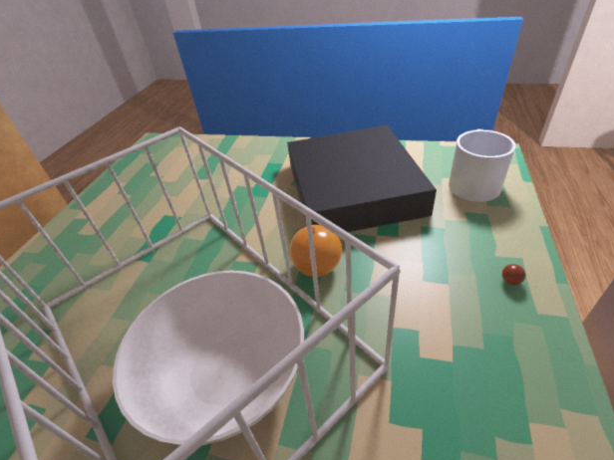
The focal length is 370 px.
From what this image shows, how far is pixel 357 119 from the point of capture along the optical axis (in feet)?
3.153

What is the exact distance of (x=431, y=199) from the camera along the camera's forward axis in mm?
517

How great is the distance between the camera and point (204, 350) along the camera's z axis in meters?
0.406

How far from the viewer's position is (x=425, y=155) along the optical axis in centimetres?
66.0

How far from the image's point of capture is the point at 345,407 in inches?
13.52

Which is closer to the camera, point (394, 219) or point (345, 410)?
point (345, 410)

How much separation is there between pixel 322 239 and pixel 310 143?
0.247 metres

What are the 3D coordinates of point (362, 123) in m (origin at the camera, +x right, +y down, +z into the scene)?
(0.144, -0.276, 0.965)

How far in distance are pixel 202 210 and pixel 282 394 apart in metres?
0.368

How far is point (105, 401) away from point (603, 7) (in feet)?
7.765

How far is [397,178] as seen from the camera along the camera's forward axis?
534 mm

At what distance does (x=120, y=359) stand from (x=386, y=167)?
42.0 centimetres

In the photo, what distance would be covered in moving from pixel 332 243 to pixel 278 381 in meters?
0.167

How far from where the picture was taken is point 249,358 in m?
0.394

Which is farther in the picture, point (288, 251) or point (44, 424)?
point (288, 251)

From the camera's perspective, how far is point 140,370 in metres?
0.362

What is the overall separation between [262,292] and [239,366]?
81 millimetres

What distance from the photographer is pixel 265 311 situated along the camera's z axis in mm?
411

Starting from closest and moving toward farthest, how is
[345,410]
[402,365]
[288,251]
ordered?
[345,410] < [402,365] < [288,251]

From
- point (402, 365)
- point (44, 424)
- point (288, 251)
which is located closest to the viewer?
point (44, 424)

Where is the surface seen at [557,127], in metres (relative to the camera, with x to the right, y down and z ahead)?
(1.416, -0.578, 2.096)

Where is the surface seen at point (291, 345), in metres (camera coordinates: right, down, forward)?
(-0.015, 0.116, 0.371)
